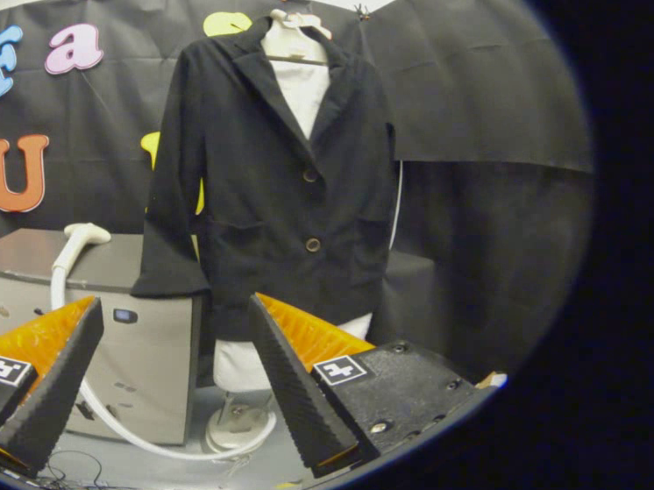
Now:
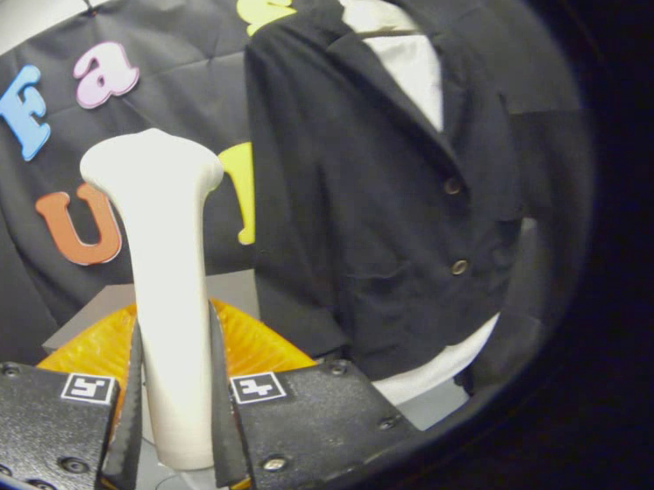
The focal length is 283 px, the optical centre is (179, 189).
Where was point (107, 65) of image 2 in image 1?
[80, 42]
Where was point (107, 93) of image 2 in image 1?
[71, 65]
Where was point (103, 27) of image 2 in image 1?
[89, 10]
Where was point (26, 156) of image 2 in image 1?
out of view
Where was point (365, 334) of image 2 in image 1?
[223, 282]
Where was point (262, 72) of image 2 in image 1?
[186, 69]
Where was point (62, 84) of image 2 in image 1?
[37, 49]
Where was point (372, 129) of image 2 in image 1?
[250, 121]
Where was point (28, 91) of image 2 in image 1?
[6, 47]
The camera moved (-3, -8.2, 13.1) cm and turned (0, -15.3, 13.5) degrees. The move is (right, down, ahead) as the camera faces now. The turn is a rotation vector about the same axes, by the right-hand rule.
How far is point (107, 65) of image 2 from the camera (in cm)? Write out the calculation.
Same point in image 1: (80, 42)
Lens distortion: too large to triangulate
Depth by eye ~ 74.9 cm
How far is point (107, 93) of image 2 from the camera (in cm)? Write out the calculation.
Same point in image 1: (71, 65)
Lens distortion: too large to triangulate
Depth by eye ~ 76.3 cm
